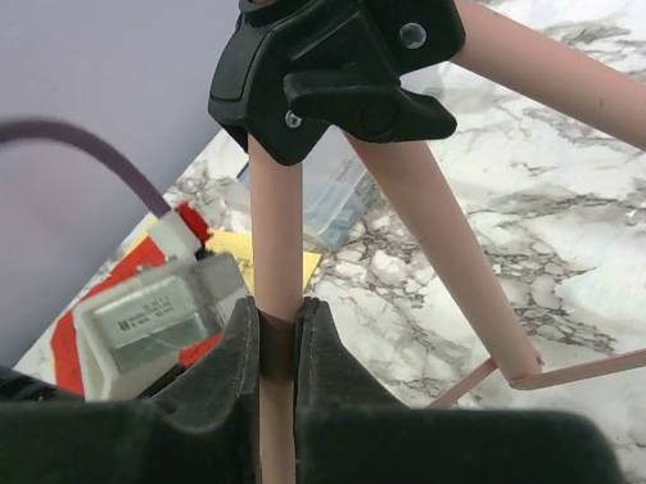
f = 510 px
1. does the camera sit more than 16 inches from the point at (564, 329)
Nope.
2. is the point at (98, 333) more distant from the lens than the point at (236, 249)
Nope.
3. Find the depth of the point at (486, 120). [inches]
17.0 inches.
4. Compare the depth of the point at (356, 12) and the point at (592, 242); which is closer to the camera?
The point at (356, 12).
5. From the viewpoint of this shot, is the point at (234, 82) under 2 inches away?
Nope.
